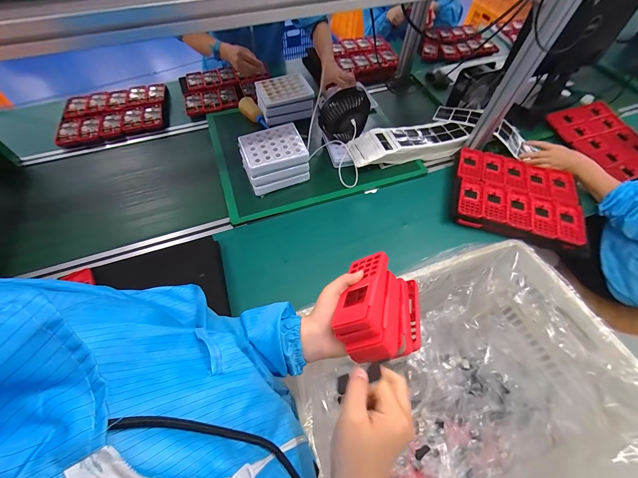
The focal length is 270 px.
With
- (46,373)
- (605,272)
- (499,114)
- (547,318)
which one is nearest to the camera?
(46,373)

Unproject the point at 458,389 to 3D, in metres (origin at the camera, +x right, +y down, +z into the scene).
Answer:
(0.358, 0.387, 0.704)

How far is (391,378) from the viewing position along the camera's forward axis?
30.1cm

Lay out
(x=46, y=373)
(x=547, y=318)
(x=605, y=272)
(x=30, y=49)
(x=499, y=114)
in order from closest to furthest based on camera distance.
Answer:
(x=46, y=373)
(x=30, y=49)
(x=547, y=318)
(x=499, y=114)
(x=605, y=272)

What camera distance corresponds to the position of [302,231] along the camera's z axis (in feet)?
2.509

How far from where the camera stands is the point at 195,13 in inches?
15.05

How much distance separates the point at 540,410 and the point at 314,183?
0.814 m

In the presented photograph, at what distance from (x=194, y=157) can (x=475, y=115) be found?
0.922m

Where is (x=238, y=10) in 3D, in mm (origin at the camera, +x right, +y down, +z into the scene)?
(-118, -336, 401)

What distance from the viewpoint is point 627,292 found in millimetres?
839

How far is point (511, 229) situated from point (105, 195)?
3.706 feet

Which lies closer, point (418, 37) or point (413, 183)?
point (413, 183)

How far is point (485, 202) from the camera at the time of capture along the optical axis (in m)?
0.744

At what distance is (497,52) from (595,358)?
4.213 ft

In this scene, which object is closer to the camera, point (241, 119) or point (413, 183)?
point (413, 183)

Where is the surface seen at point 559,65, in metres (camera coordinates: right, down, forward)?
(0.786, -0.569, 0.895)

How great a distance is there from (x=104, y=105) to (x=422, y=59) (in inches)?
49.60

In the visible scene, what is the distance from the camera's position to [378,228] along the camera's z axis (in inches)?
30.48

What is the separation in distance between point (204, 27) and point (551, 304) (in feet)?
2.907

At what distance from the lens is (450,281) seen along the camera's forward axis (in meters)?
0.740

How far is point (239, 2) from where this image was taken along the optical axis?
0.390 meters

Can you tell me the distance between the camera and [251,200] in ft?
2.502

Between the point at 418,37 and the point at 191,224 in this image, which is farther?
the point at 418,37
